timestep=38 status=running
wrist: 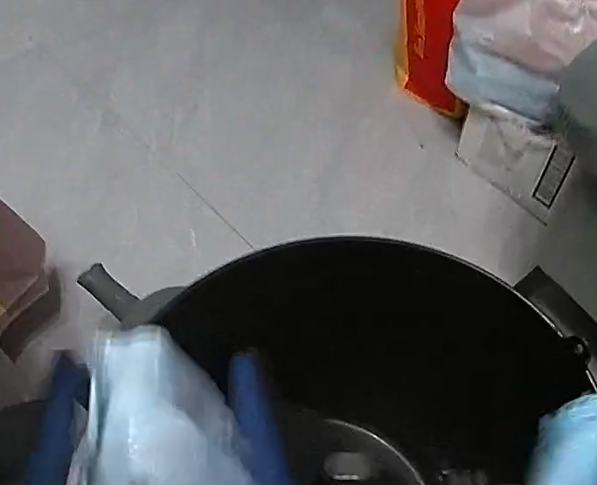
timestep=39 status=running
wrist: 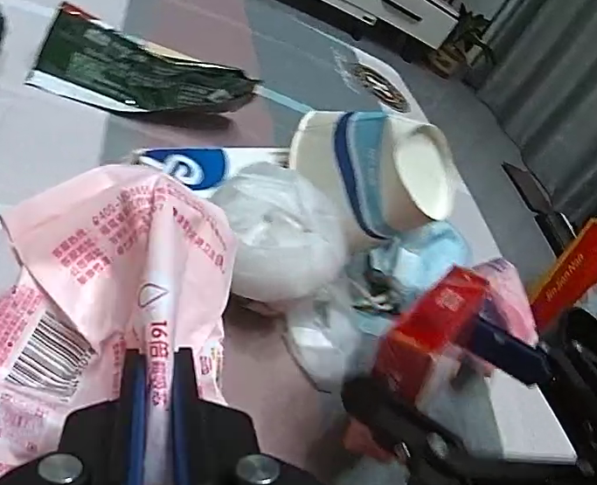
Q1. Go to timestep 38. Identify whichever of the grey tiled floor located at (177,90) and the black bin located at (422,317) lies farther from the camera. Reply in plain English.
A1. The grey tiled floor is the more distant one.

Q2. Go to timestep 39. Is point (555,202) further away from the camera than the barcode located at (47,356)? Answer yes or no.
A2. Yes.

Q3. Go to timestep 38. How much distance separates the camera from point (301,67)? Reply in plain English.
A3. It's roughly 111.6 cm from the lens.

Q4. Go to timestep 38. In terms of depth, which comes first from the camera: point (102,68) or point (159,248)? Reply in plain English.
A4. Point (159,248), I think.

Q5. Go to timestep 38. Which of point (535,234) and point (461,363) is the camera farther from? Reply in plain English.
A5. It's point (535,234).

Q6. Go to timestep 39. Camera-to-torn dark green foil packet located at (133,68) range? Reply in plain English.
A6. Somewhere near 30.1 cm.

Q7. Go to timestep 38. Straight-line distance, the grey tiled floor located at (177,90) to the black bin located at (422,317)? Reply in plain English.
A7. I get 87.6 cm.

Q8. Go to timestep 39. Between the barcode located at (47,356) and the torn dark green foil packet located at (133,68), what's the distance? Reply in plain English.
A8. Roughly 22.6 cm in a straight line.

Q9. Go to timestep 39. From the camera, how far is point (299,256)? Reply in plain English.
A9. Close to 23.4 cm.

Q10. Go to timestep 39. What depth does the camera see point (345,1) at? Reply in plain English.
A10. Somewhere near 199.1 cm.

